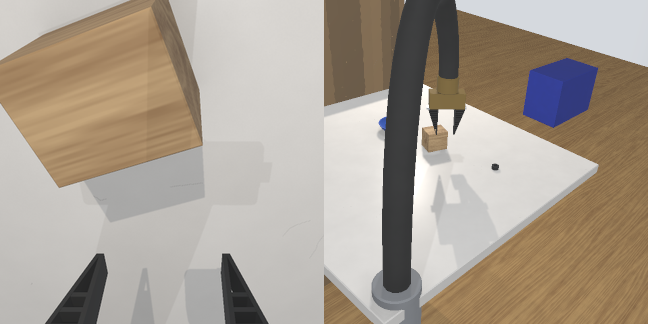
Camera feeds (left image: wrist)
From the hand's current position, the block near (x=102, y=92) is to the left.
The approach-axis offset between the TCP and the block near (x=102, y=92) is 0.7 inches.
